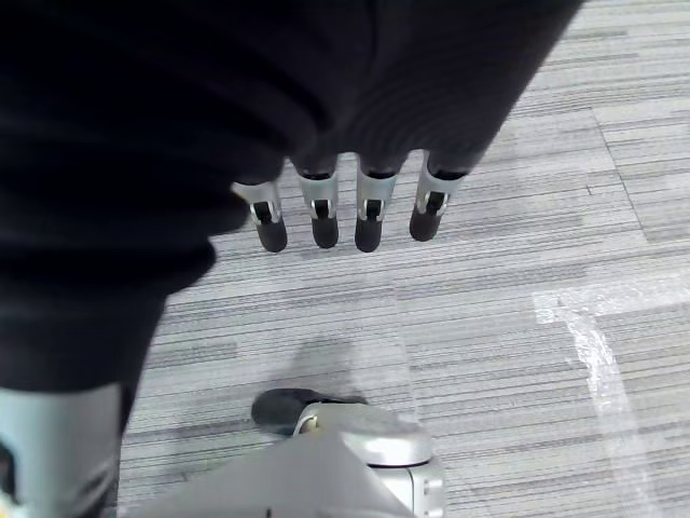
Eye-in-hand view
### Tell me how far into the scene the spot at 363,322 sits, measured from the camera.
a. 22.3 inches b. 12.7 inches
a

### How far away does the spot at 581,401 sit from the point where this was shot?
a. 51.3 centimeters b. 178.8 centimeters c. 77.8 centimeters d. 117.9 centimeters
a

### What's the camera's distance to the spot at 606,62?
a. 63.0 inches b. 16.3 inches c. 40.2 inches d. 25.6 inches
d

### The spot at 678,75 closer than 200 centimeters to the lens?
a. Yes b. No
a

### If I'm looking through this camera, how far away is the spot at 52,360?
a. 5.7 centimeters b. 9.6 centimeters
b

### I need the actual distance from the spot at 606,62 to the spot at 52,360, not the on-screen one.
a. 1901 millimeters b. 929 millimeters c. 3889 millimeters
b

